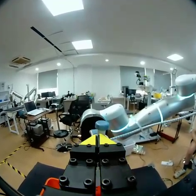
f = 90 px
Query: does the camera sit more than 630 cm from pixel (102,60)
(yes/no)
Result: no
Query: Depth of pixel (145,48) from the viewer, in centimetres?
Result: approx. 246.6 cm
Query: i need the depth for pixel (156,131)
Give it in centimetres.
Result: approx. 188.8 cm
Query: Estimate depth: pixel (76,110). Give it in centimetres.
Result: approx. 264.2 cm
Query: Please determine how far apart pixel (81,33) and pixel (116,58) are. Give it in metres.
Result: approx. 2.164 m
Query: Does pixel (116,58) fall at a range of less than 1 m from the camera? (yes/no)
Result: no
